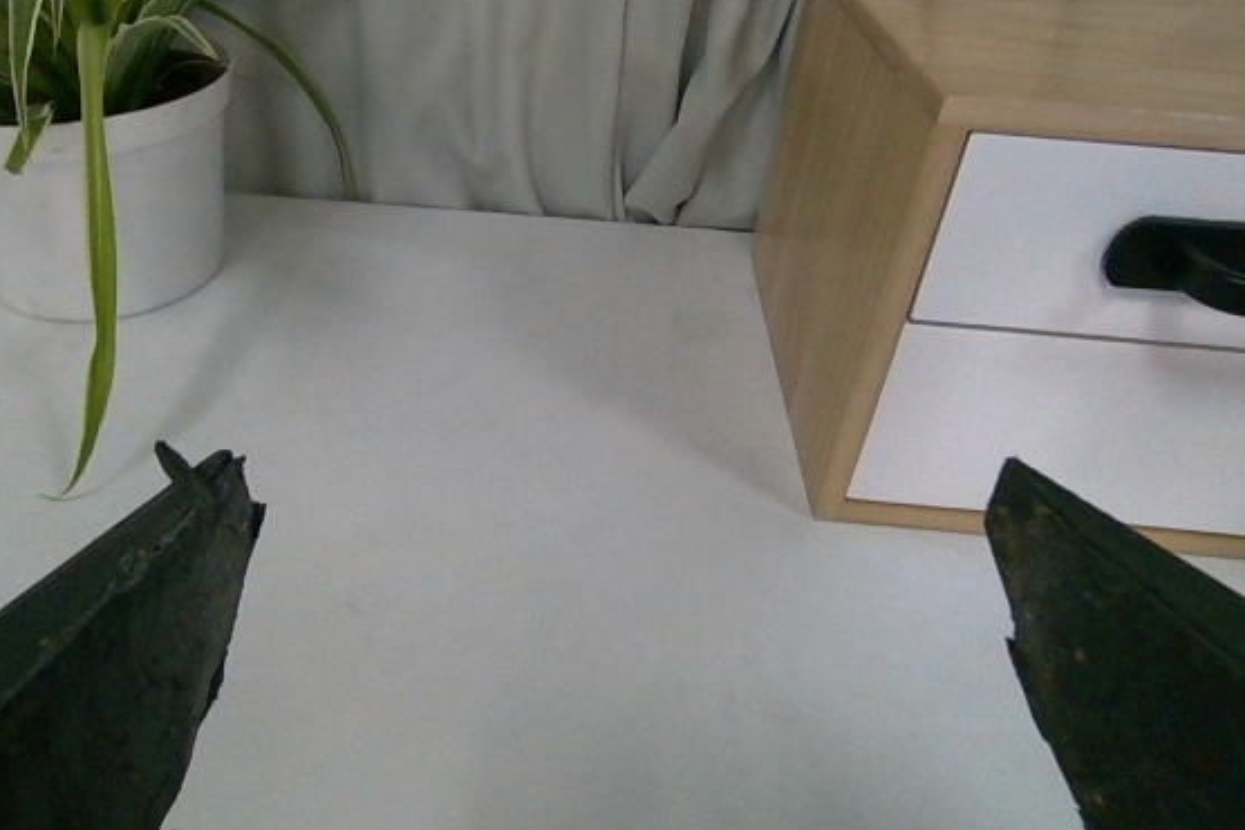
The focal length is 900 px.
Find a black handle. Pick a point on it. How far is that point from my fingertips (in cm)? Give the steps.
Where the fingertips would meet: at (606, 507), depth ≈ 10.2 cm
Black handle: at (1187, 256), depth ≈ 30.9 cm
Ahead = object depth − fingertip depth = 30.9 − 10.2 = 20.7 cm
Right of the fingertips ≈ 22.2 cm
Down from the fingertips ≈ -4.3 cm
Distance = √(ahead² + right² + down²) = √(20.7² + 22.2² + (-4.3)²) = 30.7 cm
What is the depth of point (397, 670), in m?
0.343
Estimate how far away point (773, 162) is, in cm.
58.0
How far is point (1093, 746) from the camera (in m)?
0.083
